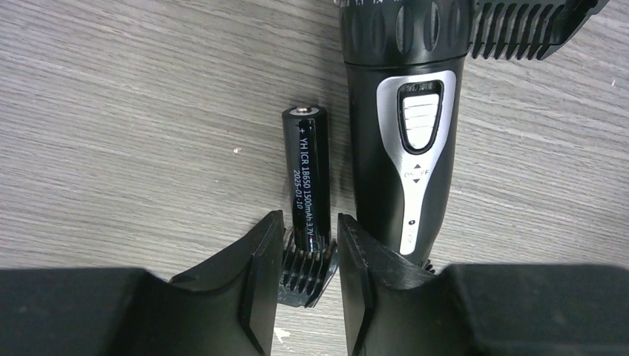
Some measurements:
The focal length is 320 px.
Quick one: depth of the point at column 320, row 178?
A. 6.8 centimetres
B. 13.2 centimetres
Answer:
B
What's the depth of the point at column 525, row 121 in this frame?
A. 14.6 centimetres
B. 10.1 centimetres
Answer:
A
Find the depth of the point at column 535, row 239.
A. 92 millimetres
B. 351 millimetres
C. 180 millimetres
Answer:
C
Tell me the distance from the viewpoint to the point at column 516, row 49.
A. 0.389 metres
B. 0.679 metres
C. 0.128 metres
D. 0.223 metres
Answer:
C
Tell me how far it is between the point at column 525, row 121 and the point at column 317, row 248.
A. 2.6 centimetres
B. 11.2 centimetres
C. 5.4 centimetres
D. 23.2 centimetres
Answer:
B
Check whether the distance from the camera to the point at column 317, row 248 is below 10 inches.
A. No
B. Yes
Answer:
B
